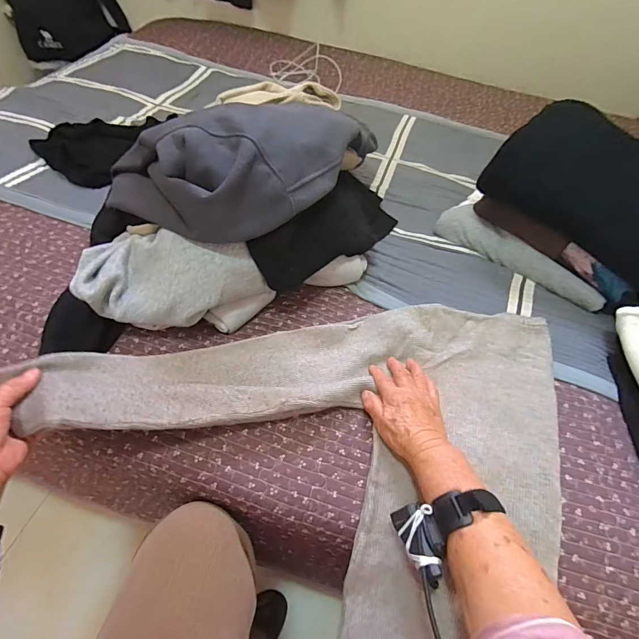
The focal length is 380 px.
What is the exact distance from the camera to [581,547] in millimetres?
419

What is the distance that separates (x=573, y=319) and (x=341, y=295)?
1.302ft

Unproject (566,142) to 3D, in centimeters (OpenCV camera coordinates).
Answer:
(44.1, -31.5, 70.5)

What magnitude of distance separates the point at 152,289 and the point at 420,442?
39.1cm

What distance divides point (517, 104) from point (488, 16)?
0.354 metres

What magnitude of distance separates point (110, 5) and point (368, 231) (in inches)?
63.26

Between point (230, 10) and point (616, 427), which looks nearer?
point (616, 427)

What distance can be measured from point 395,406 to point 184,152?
417 millimetres

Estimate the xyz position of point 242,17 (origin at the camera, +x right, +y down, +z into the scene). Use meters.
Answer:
(-0.278, -1.074, 1.418)

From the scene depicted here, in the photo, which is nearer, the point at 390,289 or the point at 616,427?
the point at 616,427

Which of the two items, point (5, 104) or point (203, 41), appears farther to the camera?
point (203, 41)

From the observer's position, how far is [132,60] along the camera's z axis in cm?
118.9

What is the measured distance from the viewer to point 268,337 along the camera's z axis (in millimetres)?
542

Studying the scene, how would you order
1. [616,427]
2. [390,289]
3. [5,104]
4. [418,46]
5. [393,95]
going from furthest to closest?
[418,46] → [393,95] → [5,104] → [390,289] → [616,427]

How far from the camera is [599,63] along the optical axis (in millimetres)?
1335

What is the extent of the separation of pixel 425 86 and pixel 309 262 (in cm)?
98.9

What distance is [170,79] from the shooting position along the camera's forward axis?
45.40 inches

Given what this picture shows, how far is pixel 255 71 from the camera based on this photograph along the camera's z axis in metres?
1.259

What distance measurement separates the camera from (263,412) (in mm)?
468

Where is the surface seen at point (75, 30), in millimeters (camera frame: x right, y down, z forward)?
(-929, -1095, 1499)

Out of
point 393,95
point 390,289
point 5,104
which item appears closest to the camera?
point 390,289

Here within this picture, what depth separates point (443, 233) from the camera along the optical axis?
79.7cm

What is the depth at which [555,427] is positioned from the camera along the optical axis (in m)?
0.490
